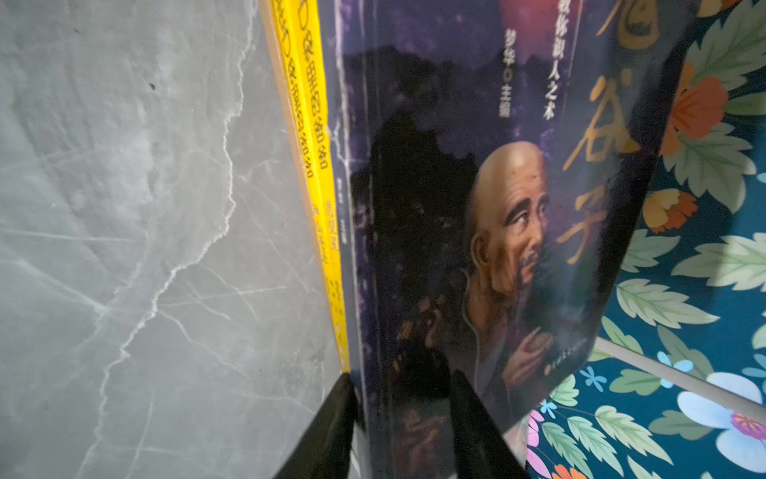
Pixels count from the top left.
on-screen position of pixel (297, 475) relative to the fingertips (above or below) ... Below
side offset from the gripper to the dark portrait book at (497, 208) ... Right: 3.3 centimeters
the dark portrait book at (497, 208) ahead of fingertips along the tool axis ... 2.1 centimeters
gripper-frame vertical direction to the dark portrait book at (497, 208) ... Up
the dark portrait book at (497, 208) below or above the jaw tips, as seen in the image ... Above
